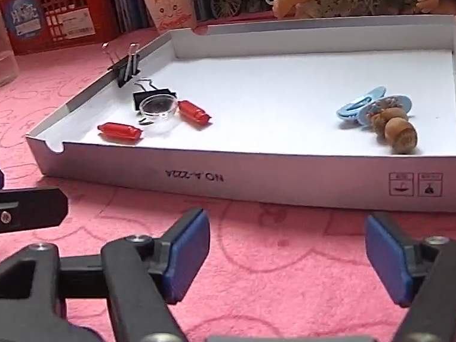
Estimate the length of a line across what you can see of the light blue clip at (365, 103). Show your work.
True size ~ 3.6 cm
Edges: (340, 118), (385, 93)
Size in pixels = sqrt((385 - 340)**2 + (118 - 93)**2) = 51 px
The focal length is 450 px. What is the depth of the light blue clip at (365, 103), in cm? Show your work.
Distance = focal length * true size / size in pixels = 450 * 3.6 / 51 = 31.8 cm
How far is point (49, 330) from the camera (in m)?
0.054
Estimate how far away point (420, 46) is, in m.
0.397
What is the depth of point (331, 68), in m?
0.391
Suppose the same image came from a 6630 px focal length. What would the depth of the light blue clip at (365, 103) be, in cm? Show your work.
Distance = focal length * true size / size in pixels = 6630 * 3.6 / 51 = 468.0 cm
